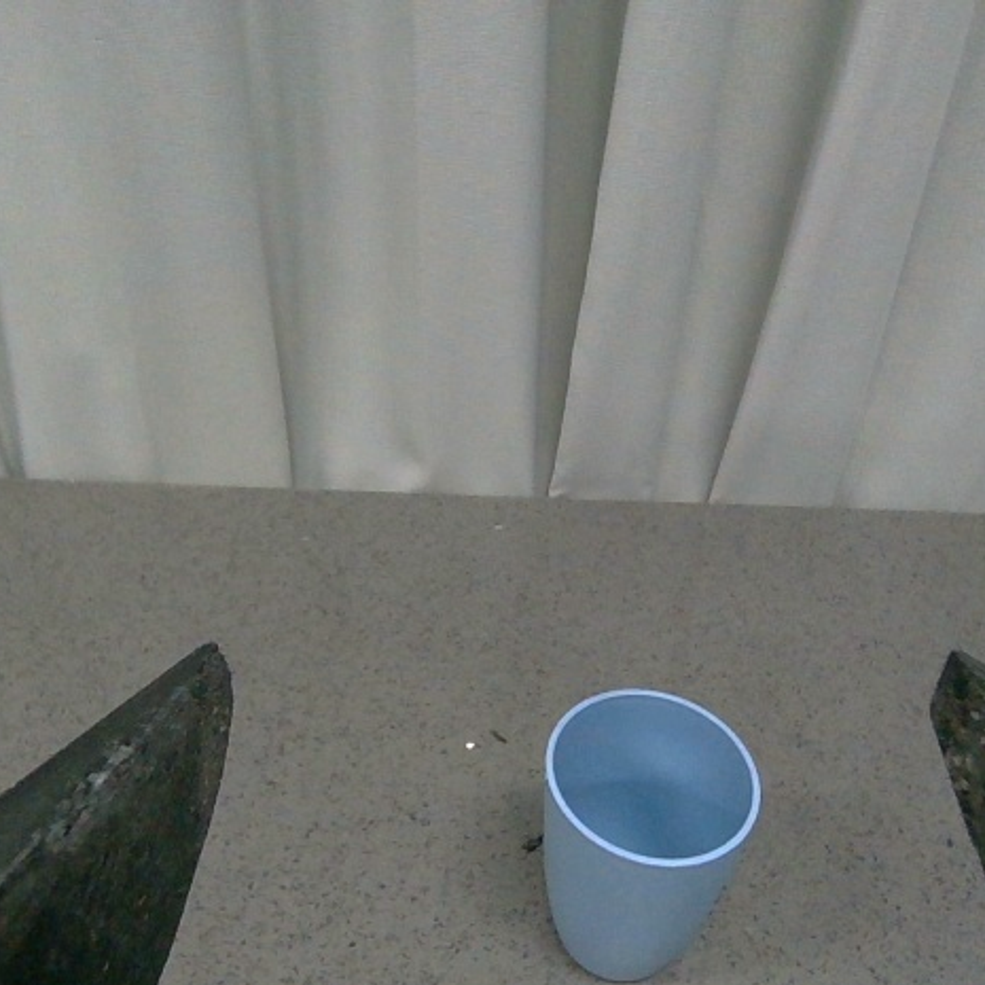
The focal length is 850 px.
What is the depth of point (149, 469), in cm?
64.7
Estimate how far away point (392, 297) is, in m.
0.582
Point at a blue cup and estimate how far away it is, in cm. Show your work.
Location: (647, 837)
Endpoints: (643, 978), (657, 691)
Size in pixels = sqrt((657 - 643)^2 + (978 - 691)^2) = 287 px
True size: about 11.5 cm
Distance = focal length * true size / size in pixels = 850 * 11.5 / 287 = 34.1 cm
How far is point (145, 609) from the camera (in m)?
0.530
